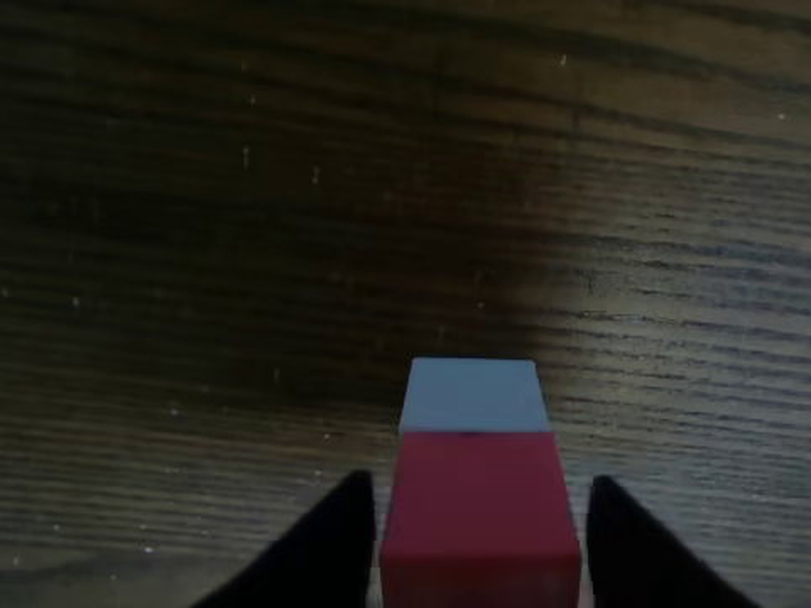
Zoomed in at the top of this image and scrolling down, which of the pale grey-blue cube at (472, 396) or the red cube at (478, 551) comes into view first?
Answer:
The pale grey-blue cube.
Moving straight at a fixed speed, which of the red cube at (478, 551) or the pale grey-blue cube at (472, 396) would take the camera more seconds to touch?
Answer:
The pale grey-blue cube.
